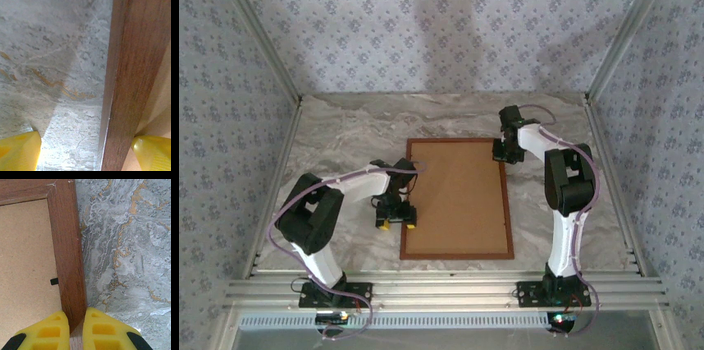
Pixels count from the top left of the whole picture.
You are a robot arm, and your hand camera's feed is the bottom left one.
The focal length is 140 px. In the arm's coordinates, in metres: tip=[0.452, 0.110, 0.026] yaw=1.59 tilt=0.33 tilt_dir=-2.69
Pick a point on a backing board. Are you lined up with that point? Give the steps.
Backing board: at (6, 268)
Where the gripper would land: (75, 316)
Error right in the picture ~ -0.051 m
Error up in the picture ~ 0.032 m
Picture right, in the arm's axes = (cos(yaw), sin(yaw)) = (cos(1.59), sin(1.59)) = (-0.019, 1.000)
Picture up, in the arm's axes = (-sin(yaw), cos(yaw)) = (-1.000, -0.019)
Move = error right * picture right + error up * picture up = -0.051 * (-0.019, 1.000) + 0.032 * (-1.000, -0.019) = (-0.031, -0.052) m
Goal = tip + move = (0.452, 0.110) + (-0.031, -0.052) = (0.421, 0.058) m
Distance to move = sqrt((-0.031)**2 + (-0.052)**2) = 0.061 m
Lined up (within 0.02 m)? 0.061 >= 0.02, so no
